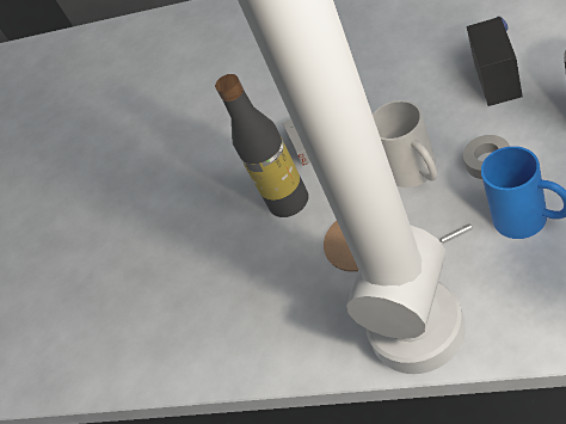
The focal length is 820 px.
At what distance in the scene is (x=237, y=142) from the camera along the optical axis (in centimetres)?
103.7

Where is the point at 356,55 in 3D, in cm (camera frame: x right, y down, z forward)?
(11.7, -24.9, 129.6)

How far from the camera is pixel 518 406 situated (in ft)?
5.668

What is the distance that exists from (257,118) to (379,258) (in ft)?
1.002

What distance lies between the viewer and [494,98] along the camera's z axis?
3.690 ft

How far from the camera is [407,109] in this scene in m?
1.069

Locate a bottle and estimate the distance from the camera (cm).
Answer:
[263,151], 103.6 cm

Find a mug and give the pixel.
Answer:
(524, 201)

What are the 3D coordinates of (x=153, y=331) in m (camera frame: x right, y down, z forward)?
(-0.169, 0.156, 1.090)

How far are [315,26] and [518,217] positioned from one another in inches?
18.55

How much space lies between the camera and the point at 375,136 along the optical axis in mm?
695

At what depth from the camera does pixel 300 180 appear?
111.6 centimetres

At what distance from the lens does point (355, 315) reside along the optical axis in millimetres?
874

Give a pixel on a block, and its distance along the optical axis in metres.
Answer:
[494,61], 1.078 metres

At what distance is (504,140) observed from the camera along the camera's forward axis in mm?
1065

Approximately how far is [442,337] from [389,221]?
209mm
